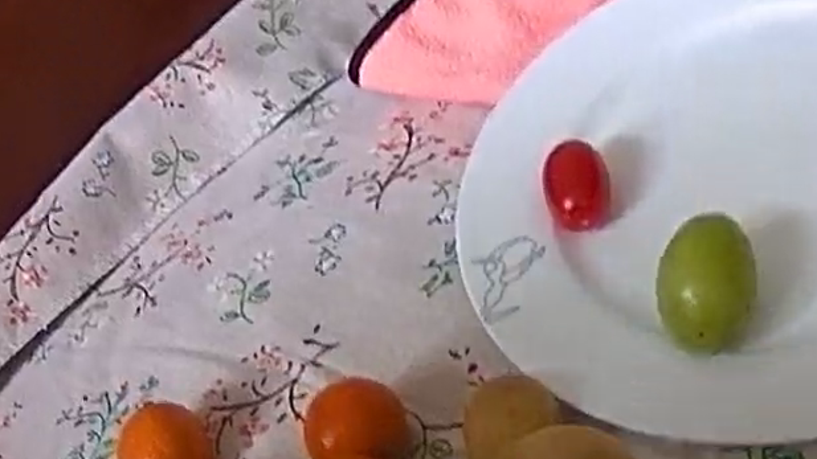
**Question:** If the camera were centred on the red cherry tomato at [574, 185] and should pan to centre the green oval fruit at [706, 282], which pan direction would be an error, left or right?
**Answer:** Left.

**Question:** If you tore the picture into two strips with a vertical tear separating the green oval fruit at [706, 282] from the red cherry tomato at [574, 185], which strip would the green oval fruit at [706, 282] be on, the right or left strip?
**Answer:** Right.

